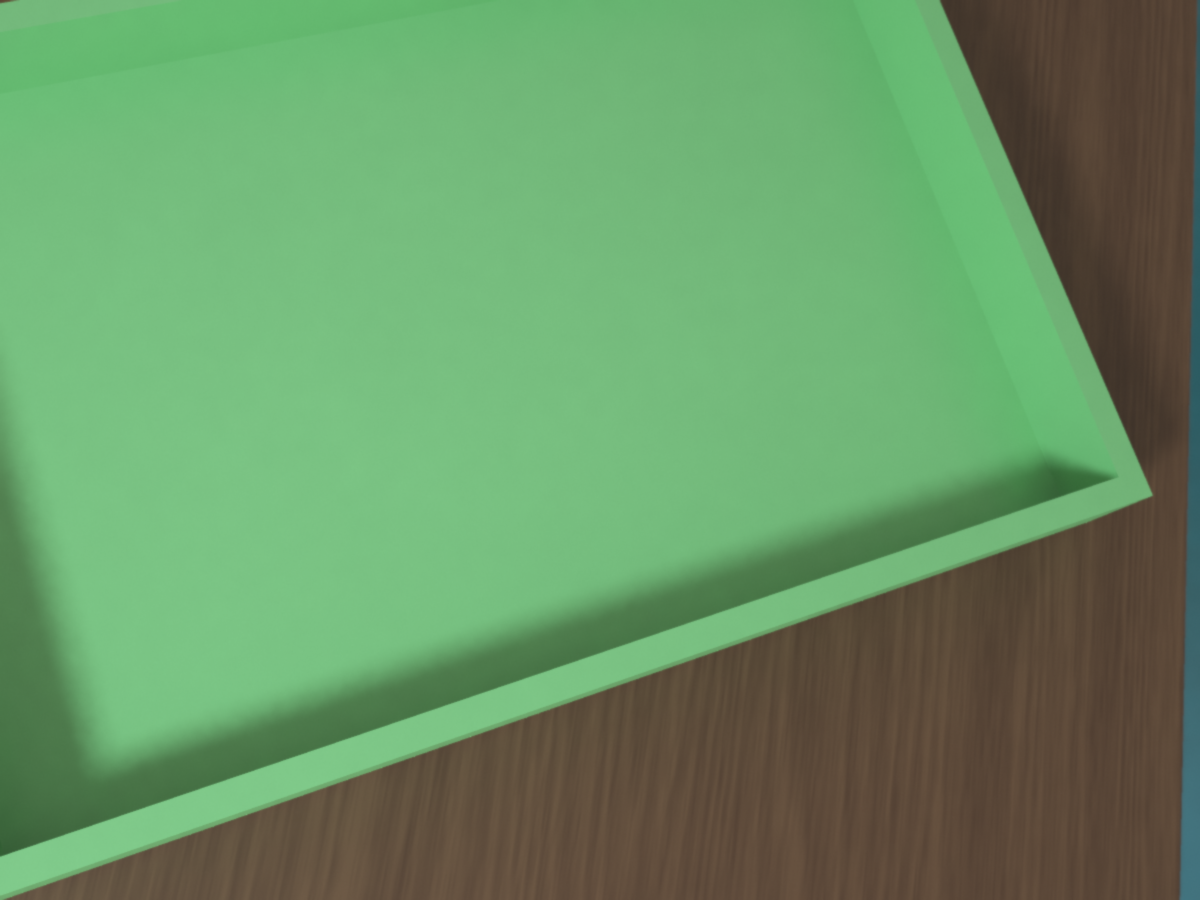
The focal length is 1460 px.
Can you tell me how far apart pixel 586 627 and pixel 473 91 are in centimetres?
14.8

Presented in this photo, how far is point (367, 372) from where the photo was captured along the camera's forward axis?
0.365m

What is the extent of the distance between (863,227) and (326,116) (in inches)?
5.93

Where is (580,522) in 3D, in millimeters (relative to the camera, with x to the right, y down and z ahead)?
(-5, 18, 367)

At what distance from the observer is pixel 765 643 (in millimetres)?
374

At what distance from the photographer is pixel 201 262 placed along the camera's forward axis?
1.189 feet

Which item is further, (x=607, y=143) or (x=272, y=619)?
(x=607, y=143)

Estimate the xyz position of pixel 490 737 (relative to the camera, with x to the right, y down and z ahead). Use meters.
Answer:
(-0.026, 0.070, 0.352)

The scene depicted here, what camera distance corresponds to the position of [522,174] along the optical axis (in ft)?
1.277

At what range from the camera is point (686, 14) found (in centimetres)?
41.5

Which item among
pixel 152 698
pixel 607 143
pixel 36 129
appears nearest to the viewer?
pixel 152 698

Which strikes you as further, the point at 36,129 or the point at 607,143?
the point at 607,143

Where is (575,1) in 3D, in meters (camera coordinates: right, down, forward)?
(-0.007, -0.126, 0.408)

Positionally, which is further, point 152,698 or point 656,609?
point 656,609

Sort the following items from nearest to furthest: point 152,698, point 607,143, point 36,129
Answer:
point 152,698 → point 36,129 → point 607,143

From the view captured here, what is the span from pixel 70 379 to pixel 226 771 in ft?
0.329

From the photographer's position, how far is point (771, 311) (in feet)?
1.298

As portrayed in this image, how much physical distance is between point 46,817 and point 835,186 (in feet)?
0.854

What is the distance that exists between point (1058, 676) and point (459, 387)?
0.583 feet

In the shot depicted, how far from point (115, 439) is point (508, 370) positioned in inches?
3.83

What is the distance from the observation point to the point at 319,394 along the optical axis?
36.0 centimetres

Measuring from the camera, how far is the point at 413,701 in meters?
0.345

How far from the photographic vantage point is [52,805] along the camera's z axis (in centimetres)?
32.1
